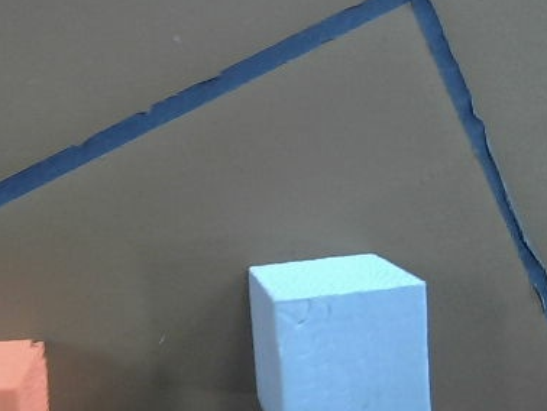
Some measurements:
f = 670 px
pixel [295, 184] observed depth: 12.2 inches
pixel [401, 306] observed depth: 10.4 inches
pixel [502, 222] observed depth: 13.1 inches
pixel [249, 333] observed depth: 12.3 inches
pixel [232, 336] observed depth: 12.3 inches
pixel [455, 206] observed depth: 12.9 inches
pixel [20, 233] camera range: 11.3 inches
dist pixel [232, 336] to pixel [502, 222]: 5.5 inches
